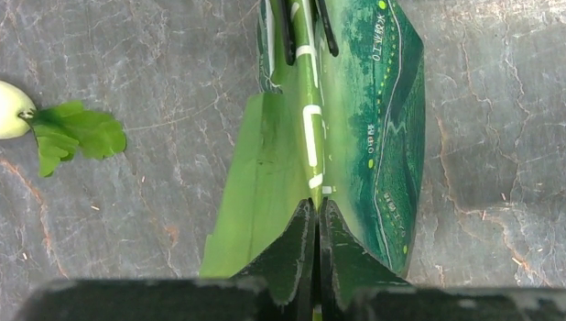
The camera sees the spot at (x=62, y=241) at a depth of 43.7 centimetres.
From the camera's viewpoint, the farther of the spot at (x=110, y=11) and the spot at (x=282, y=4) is the spot at (x=110, y=11).
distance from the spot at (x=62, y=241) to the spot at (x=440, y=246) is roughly 37.9 centimetres
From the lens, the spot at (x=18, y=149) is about 44.6 centimetres away.
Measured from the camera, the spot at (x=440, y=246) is 31.9 centimetres away.
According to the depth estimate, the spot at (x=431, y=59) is 31.1 centimetres from the camera.
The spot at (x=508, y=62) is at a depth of 29.3 centimetres.
